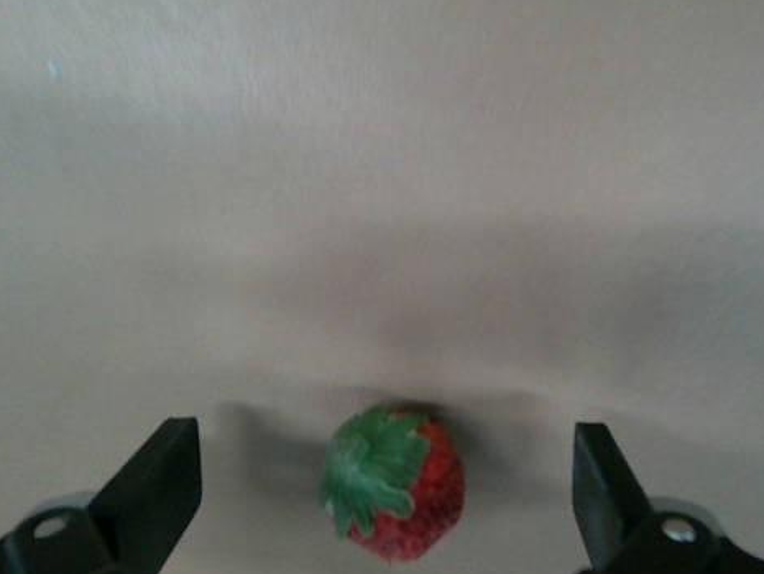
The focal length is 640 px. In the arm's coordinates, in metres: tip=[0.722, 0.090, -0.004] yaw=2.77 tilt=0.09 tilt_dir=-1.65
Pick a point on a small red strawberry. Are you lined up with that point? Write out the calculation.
Small red strawberry: pixel (391, 490)
Where the gripper would land: (392, 436)
Offset right in the image: about 0.002 m
Offset up in the image: about -0.002 m
Image right, in the arm's axes = (cos(yaw), sin(yaw)) = (cos(2.77), sin(2.77)) = (-0.932, 0.363)
Image up, in the arm's axes = (-sin(yaw), cos(yaw)) = (-0.363, -0.932)
Move = offset right * image right + offset up * image up = 0.002 * (-0.932, 0.363) + (-0.002) * (-0.363, -0.932) = (-0.001, 0.003) m
Target = tip + move = (0.722, 0.090) + (-0.001, 0.003) = (0.721, 0.093) m
Length of the move = sqrt((-0.001)^2 + 0.003^2) = 0.003 m
Lined up (within 0.02 m)? 0.003 < 0.02, so yes
